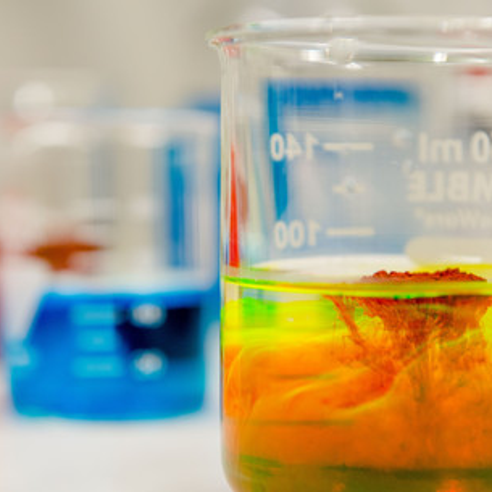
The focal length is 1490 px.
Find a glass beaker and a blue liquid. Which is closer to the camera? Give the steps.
Glass beaker: at (108, 262), depth ≈ 42.7 cm
Blue liquid: at (112, 355), depth ≈ 38.1 cm
Depths: 38.1 < 42.7
Closer to the camera: blue liquid
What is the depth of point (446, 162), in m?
0.30
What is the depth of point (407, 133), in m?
0.30
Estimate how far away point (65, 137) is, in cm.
42.9
